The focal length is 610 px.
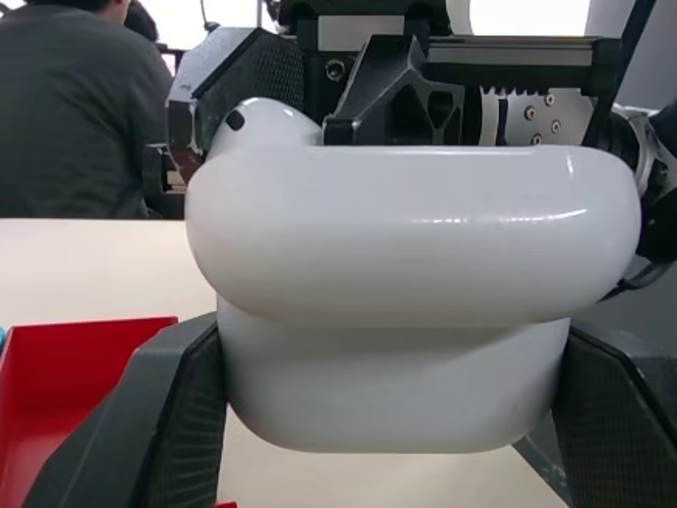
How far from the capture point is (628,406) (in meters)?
0.069

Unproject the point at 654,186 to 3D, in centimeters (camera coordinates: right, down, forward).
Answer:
(14.6, -3.1, 28.2)

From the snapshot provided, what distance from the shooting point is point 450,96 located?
0.144 m

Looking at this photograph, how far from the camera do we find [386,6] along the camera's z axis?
0.150 m

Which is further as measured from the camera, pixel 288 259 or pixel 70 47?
pixel 70 47

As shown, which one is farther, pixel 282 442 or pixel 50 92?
pixel 50 92

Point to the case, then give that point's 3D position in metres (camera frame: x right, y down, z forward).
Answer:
[408,293], at (0.008, 0.004, 0.068)

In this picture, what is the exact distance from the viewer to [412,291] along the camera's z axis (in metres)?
0.068

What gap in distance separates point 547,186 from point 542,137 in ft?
0.524

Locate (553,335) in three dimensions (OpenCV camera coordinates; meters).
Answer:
(0.030, 0.011, 0.085)

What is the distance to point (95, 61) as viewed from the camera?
0.988 meters

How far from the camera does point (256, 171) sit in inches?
2.88

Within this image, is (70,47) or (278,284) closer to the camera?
(278,284)

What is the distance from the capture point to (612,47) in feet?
0.450

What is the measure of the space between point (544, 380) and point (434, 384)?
0.017 meters

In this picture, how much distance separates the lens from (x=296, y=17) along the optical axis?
5.98 inches

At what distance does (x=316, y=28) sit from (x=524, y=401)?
106mm

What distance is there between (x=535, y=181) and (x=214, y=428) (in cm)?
5.4
